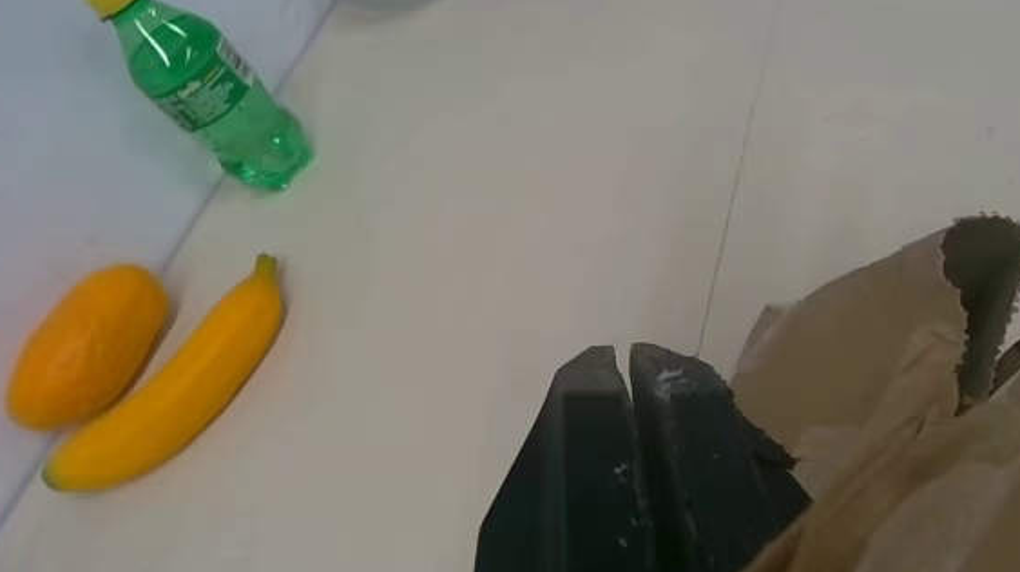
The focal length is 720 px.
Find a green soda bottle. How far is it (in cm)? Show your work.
Pixel: (183, 66)
Edges: (163, 109), (226, 42)
Size in the image = √((226 − 163)² + (109 − 42)²) = 92 px
Real size ≈ 5.8 cm
Distance from the camera = focal length × real size ÷ size in the image = 720 × 5.8 ÷ 92 = 45.4 cm
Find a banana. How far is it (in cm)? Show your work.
Pixel: (156, 422)
Edges: (74, 491), (282, 294)
Size in the image = √((282 − 74)² + (491 − 294)²) = 286 px
Real size ≈ 15.5 cm
Distance from the camera = focal length × real size ÷ size in the image = 720 × 15.5 ÷ 286 = 39.0 cm
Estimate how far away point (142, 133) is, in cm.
50.0
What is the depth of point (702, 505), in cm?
6.2
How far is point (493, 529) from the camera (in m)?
0.066
